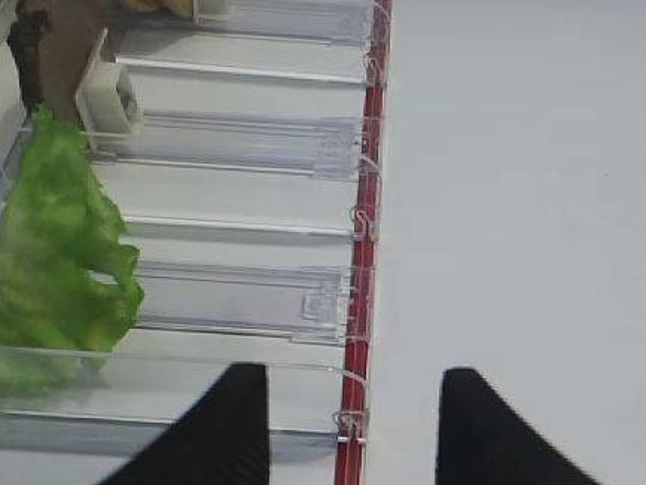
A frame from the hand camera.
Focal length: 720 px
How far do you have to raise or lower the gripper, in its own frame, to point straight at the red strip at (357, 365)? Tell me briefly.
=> You'd move 9.4 centimetres down.
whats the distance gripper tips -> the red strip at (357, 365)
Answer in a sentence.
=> Measured from the fingertips, the red strip at (357, 365) is 19.7 centimetres away.
